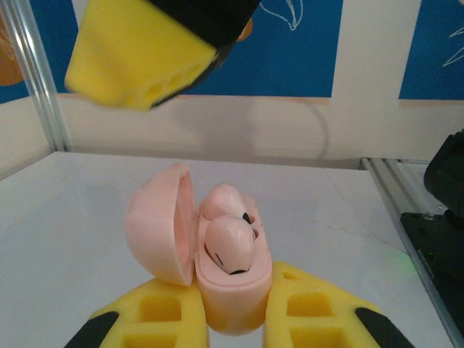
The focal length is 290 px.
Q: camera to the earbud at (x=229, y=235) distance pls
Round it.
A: about 3 inches
